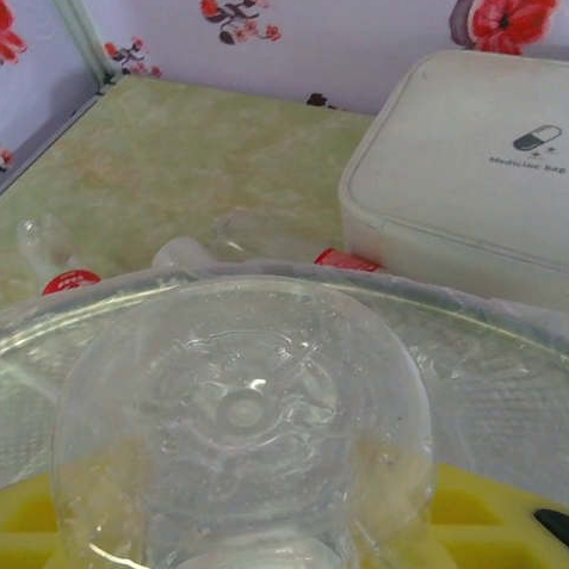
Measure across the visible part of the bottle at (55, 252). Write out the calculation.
Real size ≈ 5.7 cm
Edges: (31, 265), (75, 243)
Apparent size = √((75 − 31)² + (265 − 243)²) = 49 px
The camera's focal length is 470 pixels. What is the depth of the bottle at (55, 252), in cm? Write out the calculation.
Depth = focal length × real size ÷ apparent size = 470 × 5.7 ÷ 49 = 54.7 cm
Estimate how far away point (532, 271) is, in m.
0.310
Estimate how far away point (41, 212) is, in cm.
60.4
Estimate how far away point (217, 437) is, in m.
0.084
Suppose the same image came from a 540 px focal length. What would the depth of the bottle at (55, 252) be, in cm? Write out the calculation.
Depth = focal length × real size ÷ apparent size = 540 × 5.7 ÷ 49 = 62.8 cm
